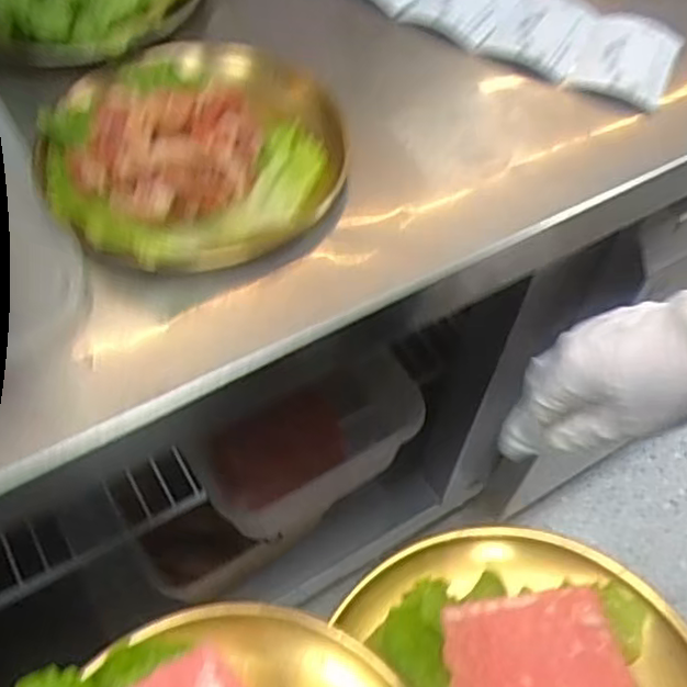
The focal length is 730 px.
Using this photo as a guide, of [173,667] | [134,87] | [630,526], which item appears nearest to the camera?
[173,667]

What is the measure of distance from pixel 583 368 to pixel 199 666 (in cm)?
24.1

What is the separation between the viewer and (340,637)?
299 millimetres

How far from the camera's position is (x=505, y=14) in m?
0.48

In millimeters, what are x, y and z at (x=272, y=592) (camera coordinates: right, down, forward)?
(-89, 312, 912)

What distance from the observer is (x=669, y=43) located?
1.571 feet

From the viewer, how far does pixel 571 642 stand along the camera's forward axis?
29.1 centimetres

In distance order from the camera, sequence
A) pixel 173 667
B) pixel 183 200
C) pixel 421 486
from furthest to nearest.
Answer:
pixel 421 486 > pixel 183 200 > pixel 173 667

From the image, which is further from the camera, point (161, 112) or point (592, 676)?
point (161, 112)

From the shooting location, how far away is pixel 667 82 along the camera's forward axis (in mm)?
464

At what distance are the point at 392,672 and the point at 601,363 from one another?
0.624 feet

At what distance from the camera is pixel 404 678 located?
0.29m

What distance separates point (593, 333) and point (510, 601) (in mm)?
167

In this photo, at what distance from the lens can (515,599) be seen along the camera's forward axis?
0.30m

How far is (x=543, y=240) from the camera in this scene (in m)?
0.41

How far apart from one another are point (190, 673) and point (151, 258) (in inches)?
7.20

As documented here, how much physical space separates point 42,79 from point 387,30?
227 millimetres

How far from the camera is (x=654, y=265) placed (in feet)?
1.84

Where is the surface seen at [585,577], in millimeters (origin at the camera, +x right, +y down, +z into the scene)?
(105, 101, 314)

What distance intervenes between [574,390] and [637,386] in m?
0.04

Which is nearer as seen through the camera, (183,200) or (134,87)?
(183,200)

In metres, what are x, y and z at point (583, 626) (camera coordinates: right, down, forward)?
(0.097, 0.114, 0.293)

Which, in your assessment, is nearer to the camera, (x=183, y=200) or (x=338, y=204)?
(x=183, y=200)
